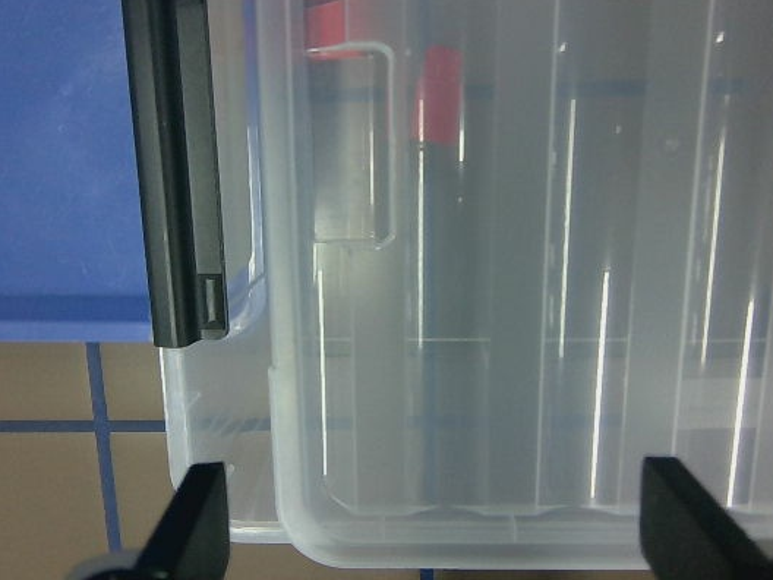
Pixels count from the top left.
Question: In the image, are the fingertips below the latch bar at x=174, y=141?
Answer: yes

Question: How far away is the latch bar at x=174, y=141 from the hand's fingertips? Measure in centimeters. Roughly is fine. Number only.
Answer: 18

